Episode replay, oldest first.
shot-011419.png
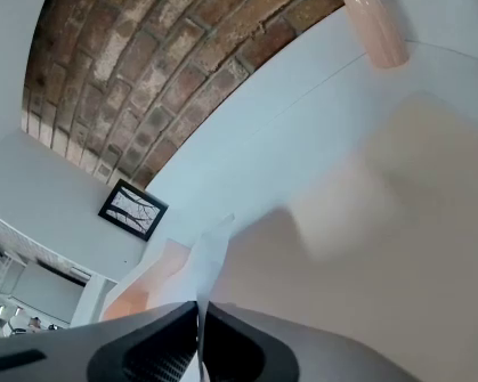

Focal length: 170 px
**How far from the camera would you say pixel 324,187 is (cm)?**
Approximately 15.8 cm

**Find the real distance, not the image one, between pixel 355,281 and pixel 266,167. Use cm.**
Approximately 17.3 cm

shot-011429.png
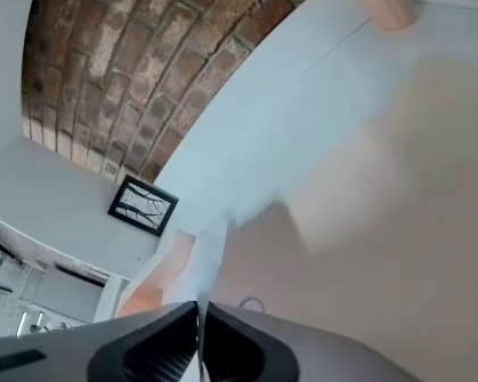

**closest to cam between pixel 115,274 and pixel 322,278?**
Pixel 322,278

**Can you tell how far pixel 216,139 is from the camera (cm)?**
Approximately 33.9 cm

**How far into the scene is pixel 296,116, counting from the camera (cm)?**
Approximately 22.1 cm

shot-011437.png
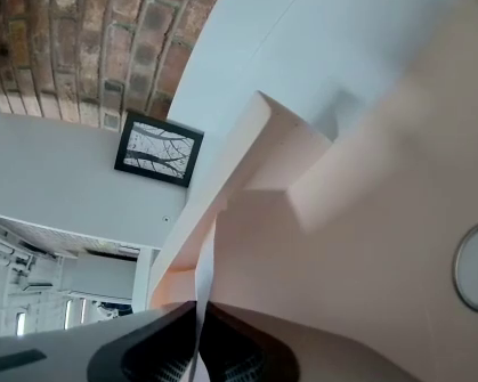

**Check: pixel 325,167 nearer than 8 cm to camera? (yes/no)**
No

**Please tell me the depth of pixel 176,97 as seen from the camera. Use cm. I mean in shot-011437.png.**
Approximately 28.1 cm

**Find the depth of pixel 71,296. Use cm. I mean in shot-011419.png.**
Approximately 113.3 cm

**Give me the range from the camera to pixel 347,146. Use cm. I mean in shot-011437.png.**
Approximately 9.3 cm

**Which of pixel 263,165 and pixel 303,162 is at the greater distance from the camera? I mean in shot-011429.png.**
Pixel 263,165

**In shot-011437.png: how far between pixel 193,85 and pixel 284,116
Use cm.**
Approximately 25.6 cm

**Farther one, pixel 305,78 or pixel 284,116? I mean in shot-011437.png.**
Pixel 305,78

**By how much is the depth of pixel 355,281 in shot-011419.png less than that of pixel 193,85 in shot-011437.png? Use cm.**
17.1 cm

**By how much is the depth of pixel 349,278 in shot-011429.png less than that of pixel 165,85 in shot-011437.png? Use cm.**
23.5 cm

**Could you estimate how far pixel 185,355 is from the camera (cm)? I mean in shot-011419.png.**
Approximately 7.0 cm

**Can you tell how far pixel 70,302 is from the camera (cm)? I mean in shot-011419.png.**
Approximately 108.5 cm

